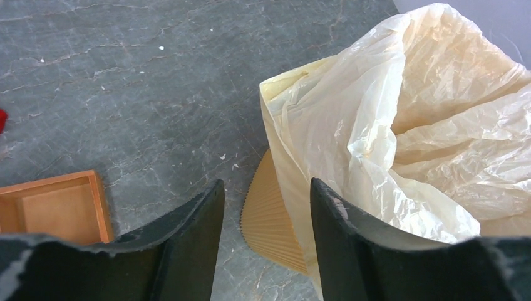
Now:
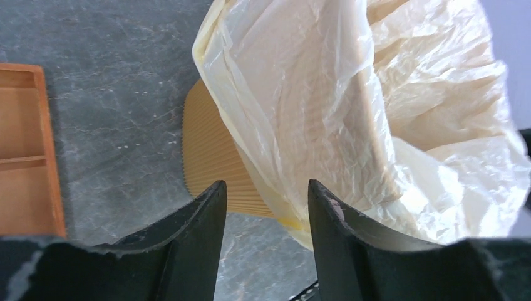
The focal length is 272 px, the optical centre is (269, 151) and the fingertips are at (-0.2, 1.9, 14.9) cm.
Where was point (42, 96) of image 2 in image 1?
[96, 194]
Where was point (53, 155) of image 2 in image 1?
[111, 234]
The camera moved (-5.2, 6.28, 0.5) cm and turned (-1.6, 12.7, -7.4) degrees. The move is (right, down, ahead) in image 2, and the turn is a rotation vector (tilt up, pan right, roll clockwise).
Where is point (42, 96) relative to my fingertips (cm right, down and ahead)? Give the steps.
In image 1: (96, 194)
Lens distortion: small
Corrected for the turn = (96, 194) rotated by (1.6, -12.7, 7.4) degrees = (-8, 163)
Disparity in y = 163 - 96 = 67 px
Pixels from centre = 163 - 151 = 12 px
Depth = (focal length * move down - pixels from centre * move ahead) / disparity = (272 * 6.28 - 12 * 0.5) / 67 = (1708.16 - 6) / 67 = 1702.16 / 67 = 25.4 cm
Right of the camera ≈ -21.5 cm
Down from the camera ≈ -5.2 cm
Offset = (right, down, depth) - fingertips = (-21.5, -5.2, 25.4) - (-0.2, 1.9, 14.9) = (-21.3, -7.1, 10.5) cm
Between the fingers? no
